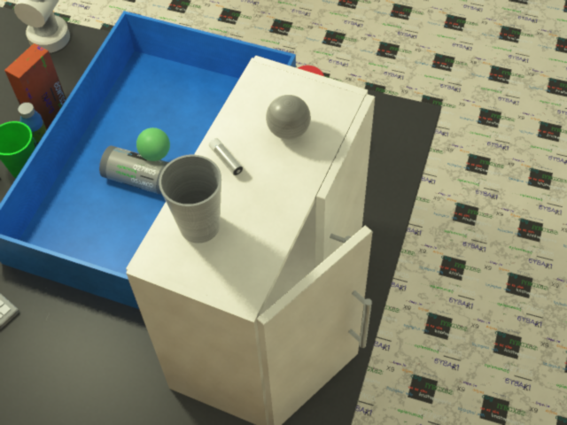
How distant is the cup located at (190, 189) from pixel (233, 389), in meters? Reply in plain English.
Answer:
My estimate is 0.38 m.
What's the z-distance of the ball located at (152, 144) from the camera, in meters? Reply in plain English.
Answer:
Roughly 1.69 m.
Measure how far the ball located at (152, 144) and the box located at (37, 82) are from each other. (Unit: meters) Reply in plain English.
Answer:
About 0.29 m apart.
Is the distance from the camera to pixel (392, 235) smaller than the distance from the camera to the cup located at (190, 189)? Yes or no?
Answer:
no
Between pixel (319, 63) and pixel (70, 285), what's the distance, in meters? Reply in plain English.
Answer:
Just about 1.65 m.
